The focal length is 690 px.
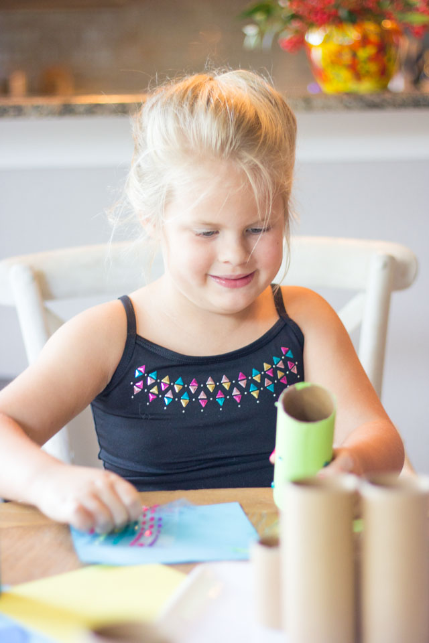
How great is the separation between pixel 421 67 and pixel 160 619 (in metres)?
1.72

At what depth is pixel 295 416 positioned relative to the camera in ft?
2.08

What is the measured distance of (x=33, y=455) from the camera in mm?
723

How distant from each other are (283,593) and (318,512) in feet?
0.24

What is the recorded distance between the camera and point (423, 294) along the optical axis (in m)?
1.81

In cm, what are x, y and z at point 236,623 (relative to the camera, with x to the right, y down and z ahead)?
(2, 22, 50)

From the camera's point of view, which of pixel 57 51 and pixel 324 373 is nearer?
pixel 324 373

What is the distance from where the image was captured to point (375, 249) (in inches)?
43.5

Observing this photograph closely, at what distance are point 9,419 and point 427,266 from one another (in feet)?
4.18

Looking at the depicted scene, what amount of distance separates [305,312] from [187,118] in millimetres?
350

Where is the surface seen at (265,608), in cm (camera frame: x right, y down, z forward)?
(4, 20, 48)

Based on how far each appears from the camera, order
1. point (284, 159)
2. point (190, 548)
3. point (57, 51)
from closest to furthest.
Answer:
point (190, 548) < point (284, 159) < point (57, 51)

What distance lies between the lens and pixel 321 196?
1.76 metres

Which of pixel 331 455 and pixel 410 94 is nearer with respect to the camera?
pixel 331 455

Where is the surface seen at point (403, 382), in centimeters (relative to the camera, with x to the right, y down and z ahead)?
(50, 16, 184)

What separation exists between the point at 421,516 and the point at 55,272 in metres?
0.79

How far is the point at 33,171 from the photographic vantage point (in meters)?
1.75

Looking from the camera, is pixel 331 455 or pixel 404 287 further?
pixel 404 287

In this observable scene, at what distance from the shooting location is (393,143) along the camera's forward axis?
1712 millimetres

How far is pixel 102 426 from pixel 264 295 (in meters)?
0.33

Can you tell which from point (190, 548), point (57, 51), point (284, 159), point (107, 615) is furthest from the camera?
point (57, 51)

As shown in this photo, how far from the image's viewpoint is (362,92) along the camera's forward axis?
5.29ft

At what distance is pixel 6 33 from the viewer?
3.07 metres
